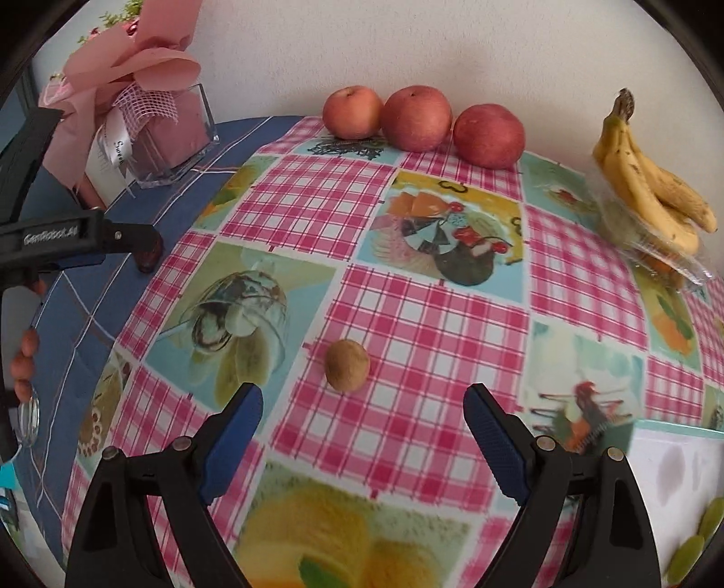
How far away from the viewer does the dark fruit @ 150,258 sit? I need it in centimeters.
19.4 centimeters
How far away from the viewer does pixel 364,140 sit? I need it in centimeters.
27.9 centimeters
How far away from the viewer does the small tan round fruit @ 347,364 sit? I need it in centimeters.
13.2 centimeters
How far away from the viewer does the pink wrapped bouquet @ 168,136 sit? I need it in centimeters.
23.4 centimeters
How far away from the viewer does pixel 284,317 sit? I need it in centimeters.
16.9 centimeters
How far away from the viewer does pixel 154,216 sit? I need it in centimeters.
24.8 centimeters
